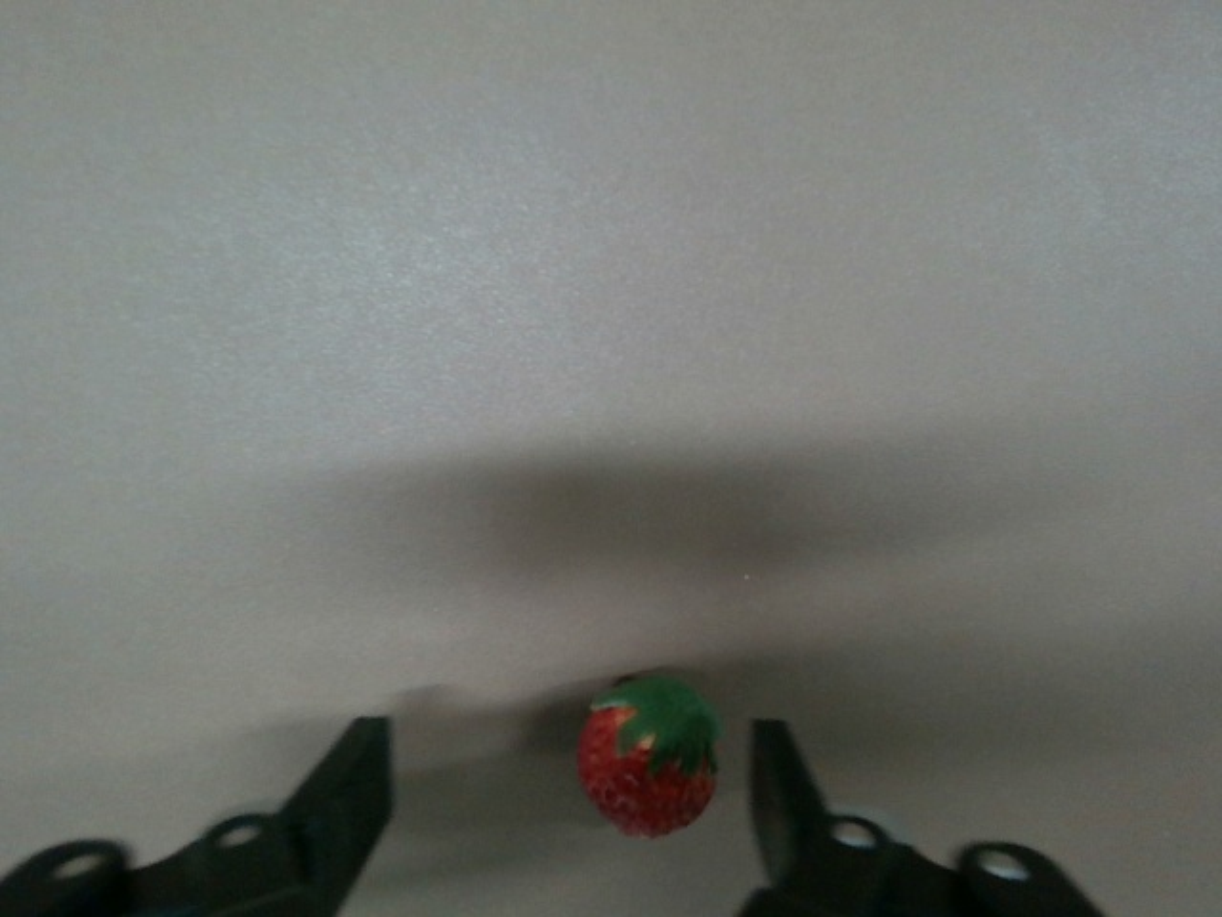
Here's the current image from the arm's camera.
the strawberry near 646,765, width Close to 2.8 cm.
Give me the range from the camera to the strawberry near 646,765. That's 14.9 cm.
